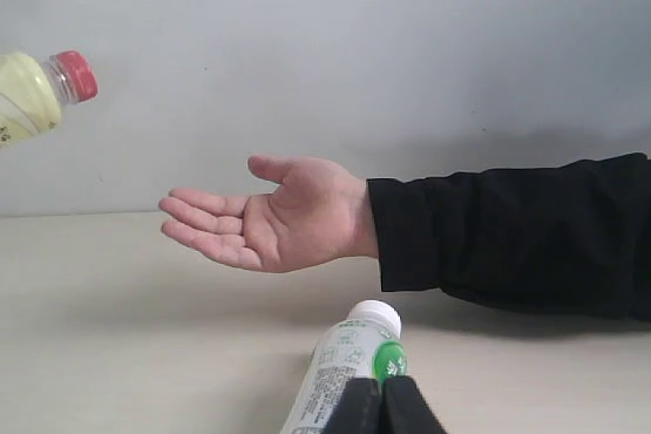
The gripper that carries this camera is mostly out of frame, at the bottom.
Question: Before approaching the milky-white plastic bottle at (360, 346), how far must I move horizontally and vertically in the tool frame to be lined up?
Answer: 0.7 cm left, then 10.0 cm down

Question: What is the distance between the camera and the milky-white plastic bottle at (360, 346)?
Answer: about 35.3 cm

